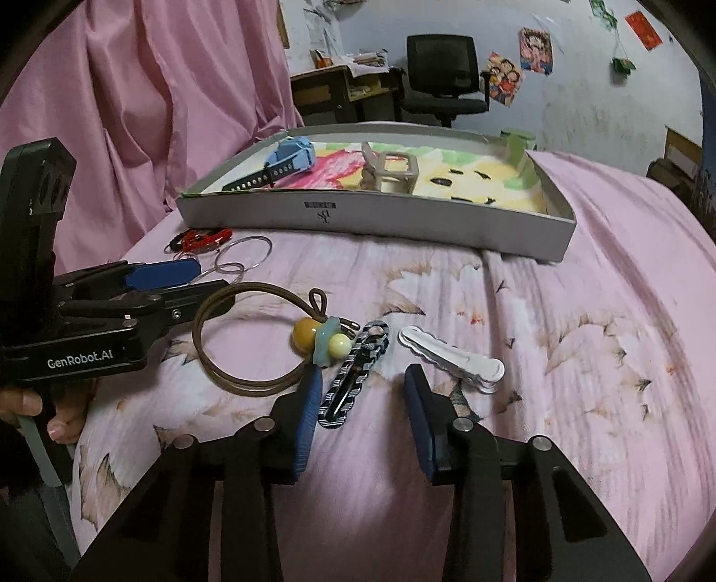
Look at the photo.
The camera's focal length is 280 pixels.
Depth to the spot at (487, 391), please. Reply in plain English.
=> In camera coordinates, the spot at (487, 391) has a depth of 10.5 cm.
distance the spot at (304, 327) and the spot at (173, 370)
Reply in plain English.
=> The distance separating the spot at (304, 327) and the spot at (173, 370) is roughly 7.0 cm.
Which is the more distant of the spot at (291, 394) and the spot at (304, 327)? Reply in plain English.
=> Out of the spot at (291, 394) and the spot at (304, 327), the one further from the camera is the spot at (304, 327).
how far away is the spot at (274, 351) from the camera in this shot
Reply in plain English.
=> From the lens, the spot at (274, 351) is about 12.2 cm away.
